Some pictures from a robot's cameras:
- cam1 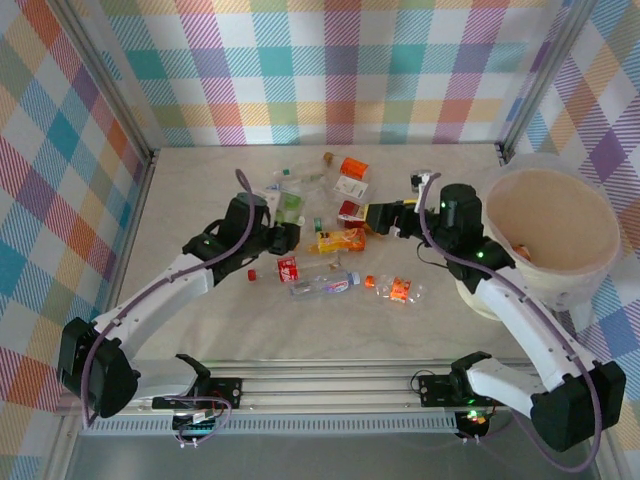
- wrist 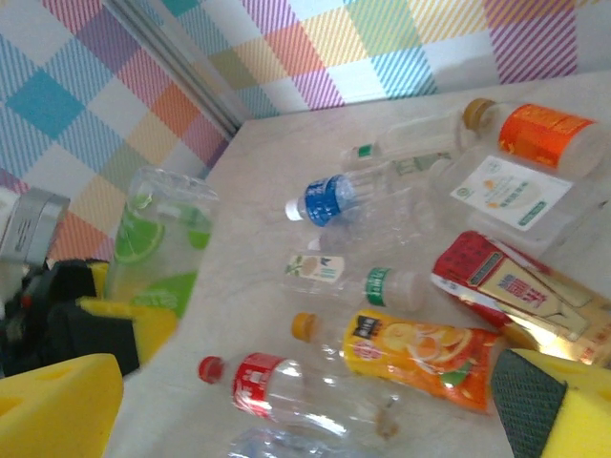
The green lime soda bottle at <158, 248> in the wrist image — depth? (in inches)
9.7 inches
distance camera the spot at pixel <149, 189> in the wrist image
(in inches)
9.4 inches
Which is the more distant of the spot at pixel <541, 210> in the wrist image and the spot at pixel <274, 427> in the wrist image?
the spot at pixel <274, 427> in the wrist image
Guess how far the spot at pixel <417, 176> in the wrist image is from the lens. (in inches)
18.3 inches
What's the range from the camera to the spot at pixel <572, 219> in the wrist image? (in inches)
12.0 inches
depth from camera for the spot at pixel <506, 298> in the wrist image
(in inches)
11.2 inches
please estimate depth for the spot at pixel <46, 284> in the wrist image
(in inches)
9.8 inches
